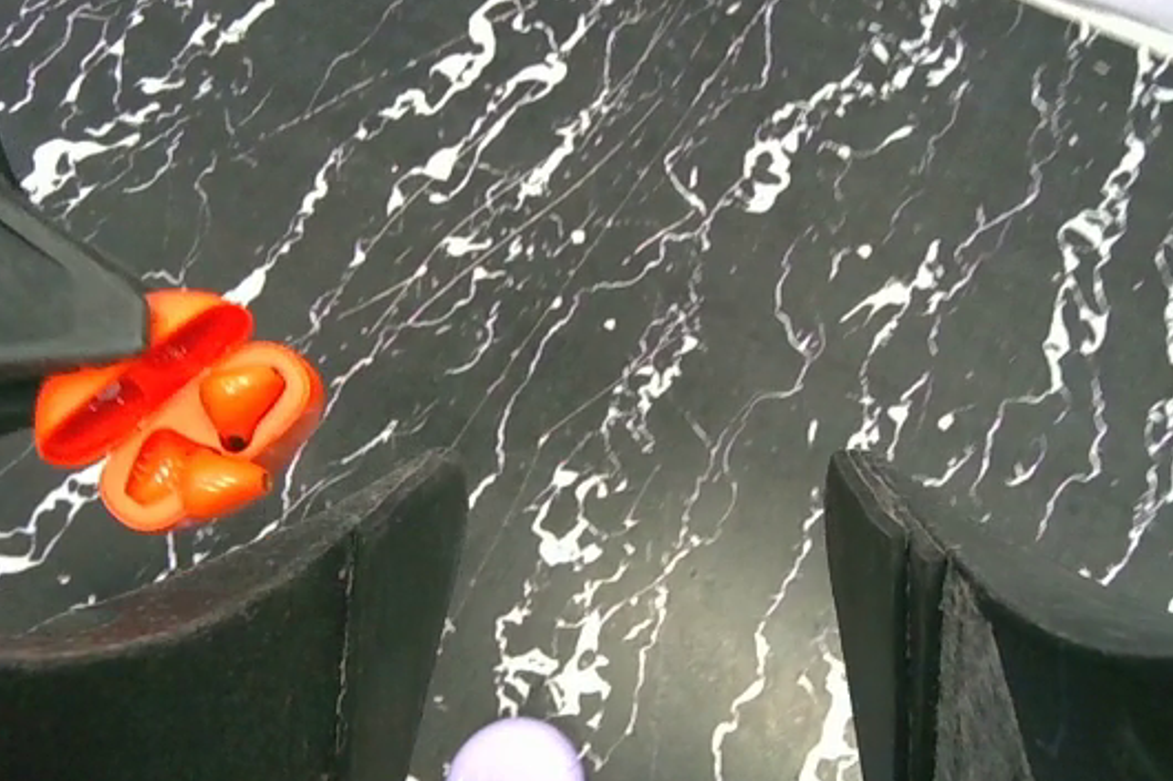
**Question:** From this photo, how wide is the tiny orange-red plastic earbud @ (240, 392)? In centimeters, please.
**Answer:** 1.4

**Question:** Depth estimate for the tiny orange-red plastic earbud @ (240, 392), please. In centimeters, please.
**Answer:** 18.3

